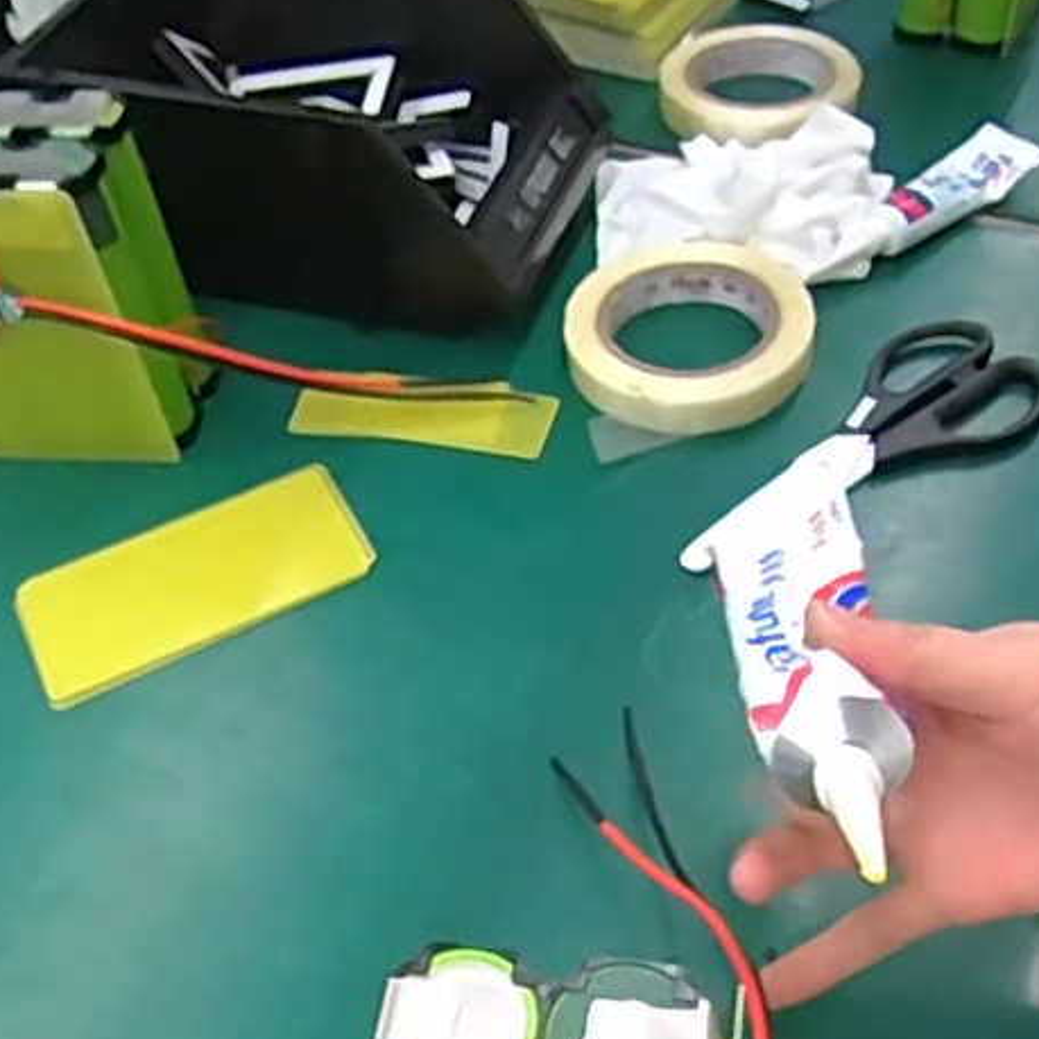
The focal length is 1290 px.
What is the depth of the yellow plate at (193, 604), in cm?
53.9
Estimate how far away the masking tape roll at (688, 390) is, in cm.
60.6
